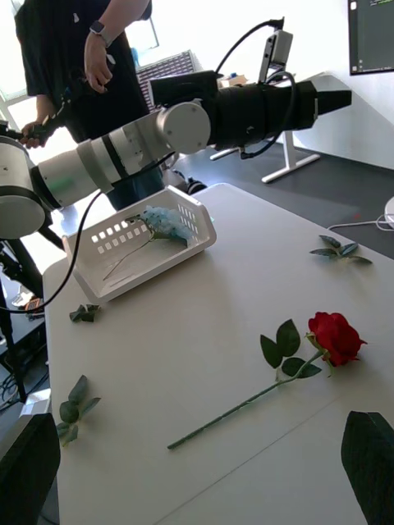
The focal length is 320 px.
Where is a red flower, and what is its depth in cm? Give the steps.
Position in the image: (342, 343)
Edges: (316, 314), (354, 359)
Span in pixels = sqrt((354 - 316)^2 + (359 - 314)^2) = 59 px
Actual span ≈ 8.7 cm
Depth = focal length * actual span / span in pixels = 320 * 8.7 / 59 = 47.2 cm
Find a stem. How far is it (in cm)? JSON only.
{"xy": [318, 354], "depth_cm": 50.9}
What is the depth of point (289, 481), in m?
0.41
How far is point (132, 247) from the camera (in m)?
0.99
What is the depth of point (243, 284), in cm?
73.2
